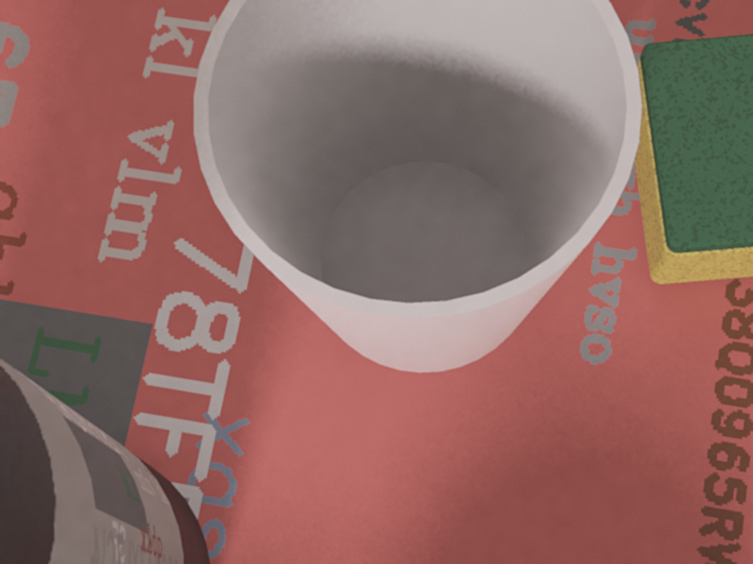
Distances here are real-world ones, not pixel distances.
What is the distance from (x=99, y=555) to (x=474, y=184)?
0.178 meters

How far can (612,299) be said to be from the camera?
1.235 feet

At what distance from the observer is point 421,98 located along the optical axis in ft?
1.164

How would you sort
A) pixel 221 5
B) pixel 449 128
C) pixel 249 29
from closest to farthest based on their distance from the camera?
pixel 249 29
pixel 449 128
pixel 221 5

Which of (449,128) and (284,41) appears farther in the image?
(449,128)

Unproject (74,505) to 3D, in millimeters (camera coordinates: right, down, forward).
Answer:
(-51, 38, 228)

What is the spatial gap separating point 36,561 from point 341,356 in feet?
0.573

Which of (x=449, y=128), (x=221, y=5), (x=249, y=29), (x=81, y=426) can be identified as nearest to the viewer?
(x=81, y=426)

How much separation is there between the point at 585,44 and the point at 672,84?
0.237ft

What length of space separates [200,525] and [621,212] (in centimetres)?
14.6

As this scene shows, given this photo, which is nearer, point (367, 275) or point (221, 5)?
point (367, 275)

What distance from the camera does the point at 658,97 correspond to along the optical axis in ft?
1.165

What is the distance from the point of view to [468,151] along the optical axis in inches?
14.77

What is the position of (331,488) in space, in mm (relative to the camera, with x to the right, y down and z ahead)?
(-12, 56, 366)

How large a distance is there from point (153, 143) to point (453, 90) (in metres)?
0.098

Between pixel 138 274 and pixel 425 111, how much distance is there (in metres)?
0.095

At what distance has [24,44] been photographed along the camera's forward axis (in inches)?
16.05

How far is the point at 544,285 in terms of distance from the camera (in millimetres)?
277

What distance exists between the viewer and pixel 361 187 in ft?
1.263

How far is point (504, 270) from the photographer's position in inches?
14.81

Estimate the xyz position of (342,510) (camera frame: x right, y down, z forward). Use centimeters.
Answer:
(-0.9, 6.2, 36.4)

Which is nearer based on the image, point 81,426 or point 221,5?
point 81,426

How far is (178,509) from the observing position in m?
0.336
